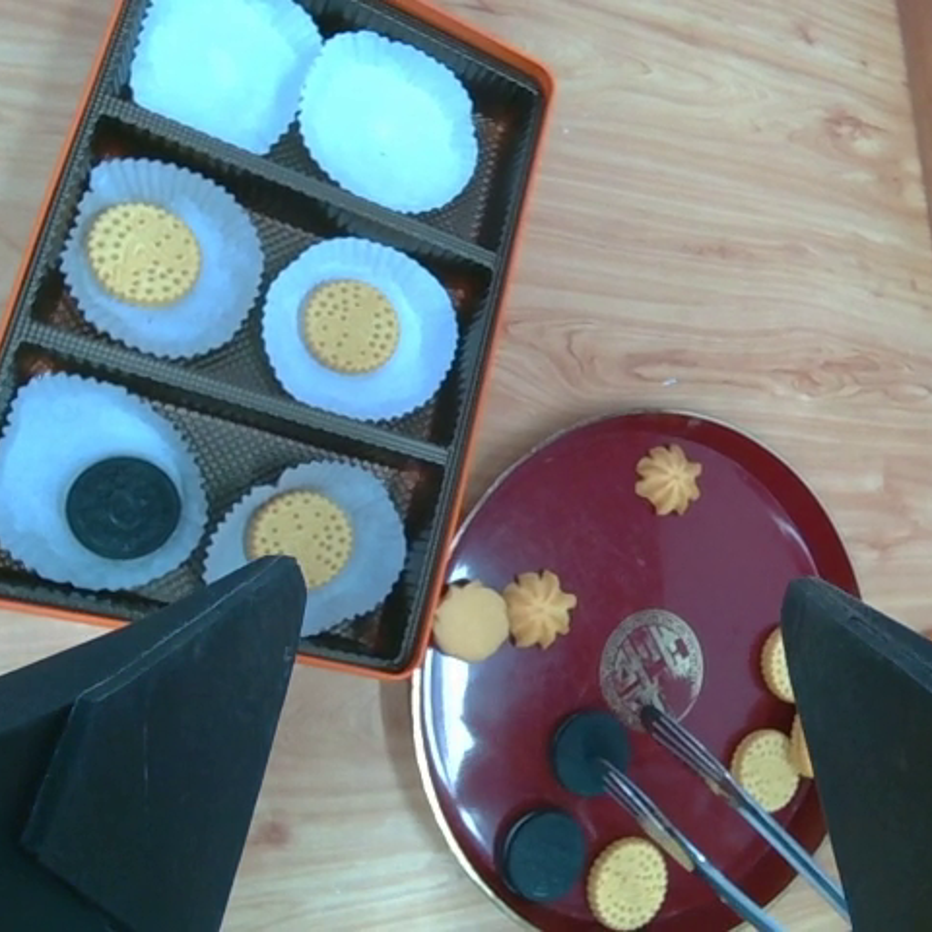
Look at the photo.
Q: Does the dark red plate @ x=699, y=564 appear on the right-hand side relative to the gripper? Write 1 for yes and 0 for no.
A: 1
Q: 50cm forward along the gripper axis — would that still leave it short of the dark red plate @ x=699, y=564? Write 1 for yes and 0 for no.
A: 0
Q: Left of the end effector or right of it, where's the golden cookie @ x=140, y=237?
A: Left.
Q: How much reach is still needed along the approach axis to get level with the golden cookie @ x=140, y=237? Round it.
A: 24cm.
